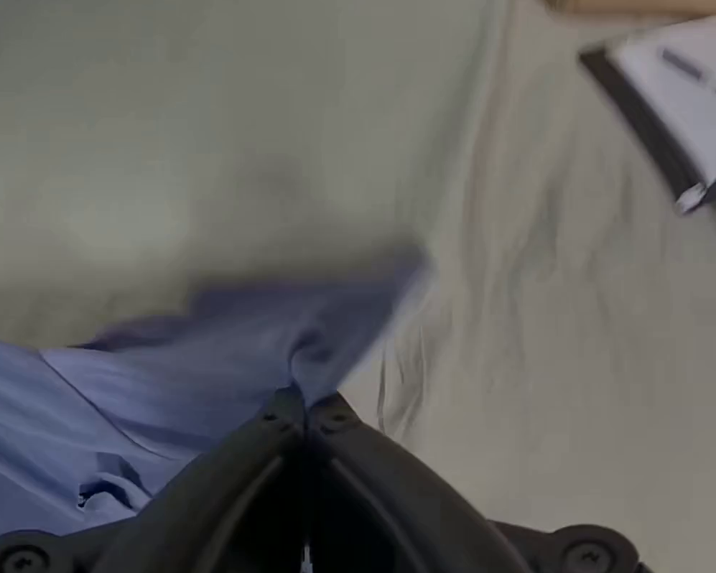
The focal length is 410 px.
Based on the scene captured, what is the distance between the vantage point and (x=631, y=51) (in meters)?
0.282

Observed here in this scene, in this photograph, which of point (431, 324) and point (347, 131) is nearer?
point (431, 324)

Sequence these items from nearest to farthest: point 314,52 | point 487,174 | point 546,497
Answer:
point 546,497 → point 487,174 → point 314,52

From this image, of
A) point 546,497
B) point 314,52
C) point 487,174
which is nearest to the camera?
point 546,497

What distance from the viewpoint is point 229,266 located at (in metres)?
0.288

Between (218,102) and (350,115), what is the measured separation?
125 mm

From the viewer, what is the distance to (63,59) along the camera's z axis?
0.389 m

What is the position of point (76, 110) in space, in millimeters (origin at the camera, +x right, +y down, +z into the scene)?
(-316, -191, 355)

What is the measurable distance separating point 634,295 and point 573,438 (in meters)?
0.105

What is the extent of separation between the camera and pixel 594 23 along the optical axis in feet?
0.995

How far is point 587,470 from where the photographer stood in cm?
23.2

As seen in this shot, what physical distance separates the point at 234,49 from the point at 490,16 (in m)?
0.253

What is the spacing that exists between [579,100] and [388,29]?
182 millimetres

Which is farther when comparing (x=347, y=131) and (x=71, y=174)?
(x=71, y=174)

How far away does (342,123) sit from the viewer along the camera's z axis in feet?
0.996

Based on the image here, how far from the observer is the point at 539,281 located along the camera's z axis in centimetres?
26.2

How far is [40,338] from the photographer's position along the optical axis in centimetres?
29.3

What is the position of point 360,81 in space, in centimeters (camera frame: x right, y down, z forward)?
(0.6, -17.0, 31.2)

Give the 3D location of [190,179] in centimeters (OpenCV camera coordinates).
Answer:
(-13.8, -8.7, 31.0)

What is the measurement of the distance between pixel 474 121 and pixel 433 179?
62 mm

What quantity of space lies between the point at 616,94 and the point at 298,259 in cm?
30.1

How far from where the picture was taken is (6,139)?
1.207 feet
